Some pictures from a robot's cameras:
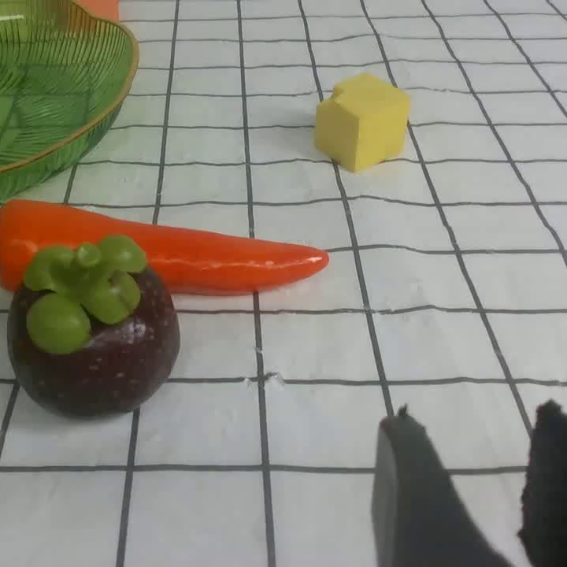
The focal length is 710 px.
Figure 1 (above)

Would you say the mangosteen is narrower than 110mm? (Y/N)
Y
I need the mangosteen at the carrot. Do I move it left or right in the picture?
right
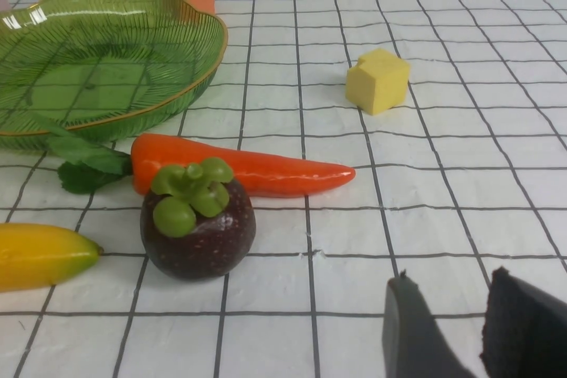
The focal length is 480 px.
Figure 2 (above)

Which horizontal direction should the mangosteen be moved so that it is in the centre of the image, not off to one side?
right
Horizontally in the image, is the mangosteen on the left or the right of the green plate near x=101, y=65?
right
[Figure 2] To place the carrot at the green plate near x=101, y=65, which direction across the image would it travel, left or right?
left
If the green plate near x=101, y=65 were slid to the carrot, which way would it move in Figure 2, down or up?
down
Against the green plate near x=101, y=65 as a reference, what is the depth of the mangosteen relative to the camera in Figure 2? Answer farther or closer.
closer
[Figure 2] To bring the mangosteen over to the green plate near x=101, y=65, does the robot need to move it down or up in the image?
up
